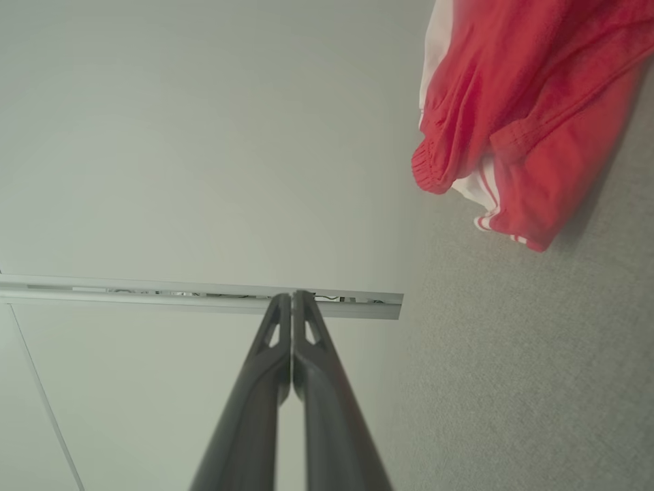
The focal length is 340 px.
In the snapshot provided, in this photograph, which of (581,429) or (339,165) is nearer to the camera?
(581,429)

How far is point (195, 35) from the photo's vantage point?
61.7 centimetres

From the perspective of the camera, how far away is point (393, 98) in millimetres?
671

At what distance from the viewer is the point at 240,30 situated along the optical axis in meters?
0.62

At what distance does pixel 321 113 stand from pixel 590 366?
0.61 m

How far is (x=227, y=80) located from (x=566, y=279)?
2.105 feet

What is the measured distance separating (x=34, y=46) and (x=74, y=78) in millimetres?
87

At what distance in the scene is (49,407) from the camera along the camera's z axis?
83.6 centimetres

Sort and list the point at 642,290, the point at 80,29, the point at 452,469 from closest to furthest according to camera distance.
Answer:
the point at 642,290 < the point at 452,469 < the point at 80,29

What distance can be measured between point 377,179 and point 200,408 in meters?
0.75

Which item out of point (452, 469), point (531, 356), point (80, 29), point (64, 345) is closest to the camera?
point (531, 356)

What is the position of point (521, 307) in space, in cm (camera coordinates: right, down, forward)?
(12.5, 4.1, 22.8)

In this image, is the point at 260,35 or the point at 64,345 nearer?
the point at 260,35

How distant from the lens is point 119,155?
662 millimetres

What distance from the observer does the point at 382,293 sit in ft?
2.62

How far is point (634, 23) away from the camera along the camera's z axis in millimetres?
188

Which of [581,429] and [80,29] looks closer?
[581,429]

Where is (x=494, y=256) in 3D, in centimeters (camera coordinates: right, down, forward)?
(12.7, 0.9, 27.1)

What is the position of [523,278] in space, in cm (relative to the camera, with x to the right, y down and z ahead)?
(12.9, 2.2, 23.4)

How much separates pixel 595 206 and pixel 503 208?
0.148ft

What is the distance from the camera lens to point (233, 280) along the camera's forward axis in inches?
30.34

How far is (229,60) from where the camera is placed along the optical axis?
63.4 centimetres

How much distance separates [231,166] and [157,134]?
0.522 feet
